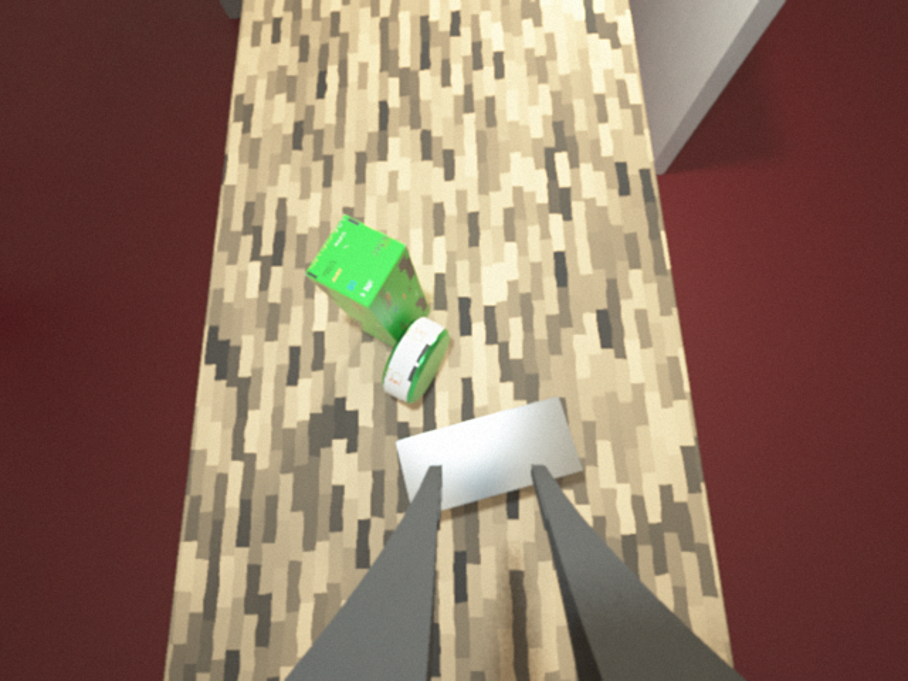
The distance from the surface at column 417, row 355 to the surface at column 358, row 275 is 102 millimetres.
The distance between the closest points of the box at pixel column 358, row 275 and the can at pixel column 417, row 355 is 6 millimetres.
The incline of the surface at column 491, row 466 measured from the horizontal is 0°.
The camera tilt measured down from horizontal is 76°.
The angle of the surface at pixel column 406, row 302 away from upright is 0°.
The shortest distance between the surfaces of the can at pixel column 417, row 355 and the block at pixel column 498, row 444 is 34 millimetres.
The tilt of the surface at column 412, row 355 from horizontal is 3°.
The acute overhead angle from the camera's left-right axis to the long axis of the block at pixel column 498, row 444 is 15°.
